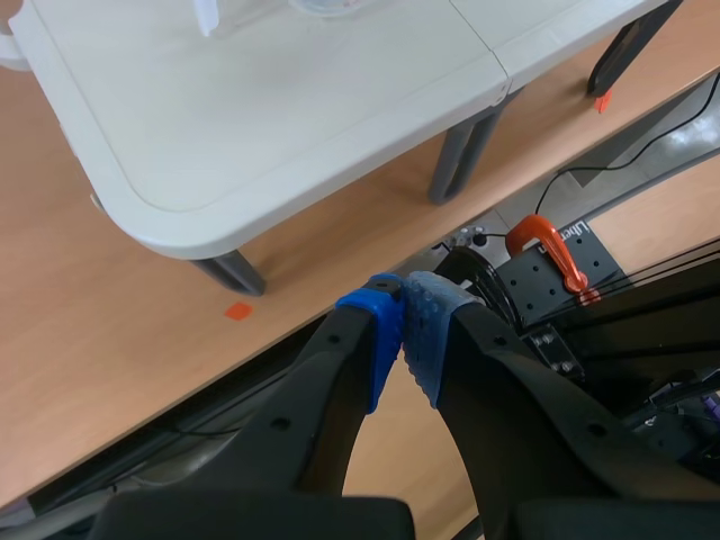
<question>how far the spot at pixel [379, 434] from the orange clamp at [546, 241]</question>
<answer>10.5 in.</answer>
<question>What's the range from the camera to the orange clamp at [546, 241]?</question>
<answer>18.6 in.</answer>
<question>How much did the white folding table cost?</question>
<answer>Can't tell from a photo</answer>
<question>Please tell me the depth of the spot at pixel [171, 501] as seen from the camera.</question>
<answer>1.9 in.</answer>
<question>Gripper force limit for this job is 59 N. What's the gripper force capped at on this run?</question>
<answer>The gripper force is capped at 59 N.</answer>
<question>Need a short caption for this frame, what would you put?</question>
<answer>Closed gripper over a wooden workbench</answer>
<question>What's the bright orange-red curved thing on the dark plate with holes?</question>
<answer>It looks like a clamp handle or lever.</answer>
